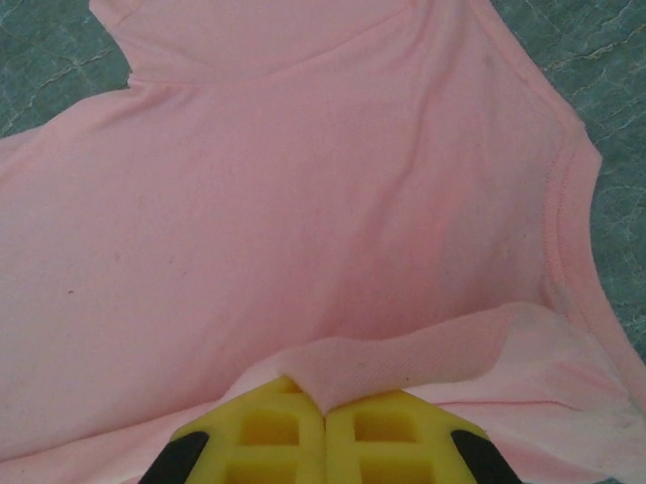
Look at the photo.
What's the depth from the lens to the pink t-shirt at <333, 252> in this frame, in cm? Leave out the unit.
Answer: 24.2
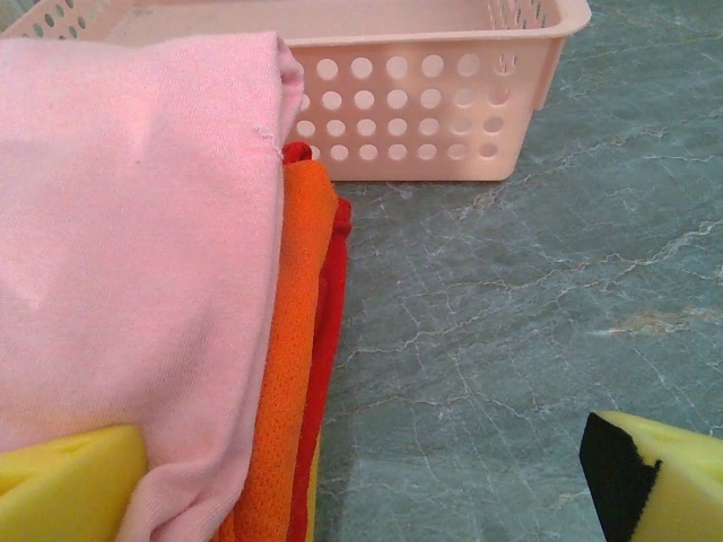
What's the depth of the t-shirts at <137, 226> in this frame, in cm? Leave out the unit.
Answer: 9.3
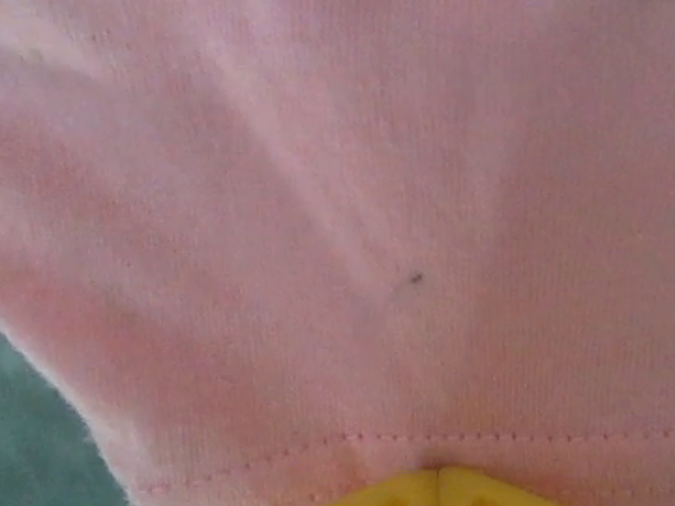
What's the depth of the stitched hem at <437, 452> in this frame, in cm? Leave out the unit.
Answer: 9.9
